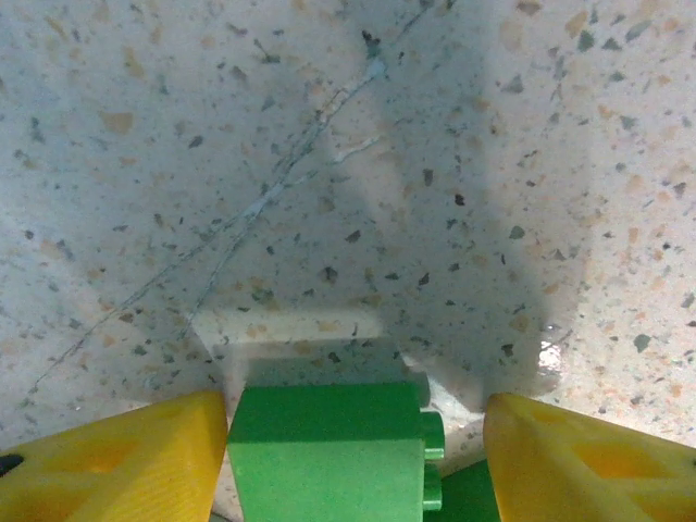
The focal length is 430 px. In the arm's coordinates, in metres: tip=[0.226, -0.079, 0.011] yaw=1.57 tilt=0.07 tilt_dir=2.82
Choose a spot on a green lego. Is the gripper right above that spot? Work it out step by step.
Green lego: pixel (326, 451)
Spot straight below the gripper: (353, 415)
Error right in the picture ~ -0.005 m
Error up in the picture ~ 0.004 m
Picture right, in the arm's axes = (cos(yaw), sin(yaw)) = (cos(1.57), sin(1.57)) = (0.001, 1.000)
Picture up, in the arm's axes = (-sin(yaw), cos(yaw)) = (-1.000, 0.001)
Move = error right * picture right + error up * picture up = -0.005 * (0.001, 1.000) + 0.004 * (-1.000, 0.001) = (-0.004, -0.005) m
Target = tip + move = (0.226, -0.079) + (-0.004, -0.005) = (0.222, -0.084) m
Length of the move = sqrt((-0.004)**2 + (-0.005)**2) = 0.006 m
Lined up (within 0.02 m)? 0.006 < 0.02, so yes
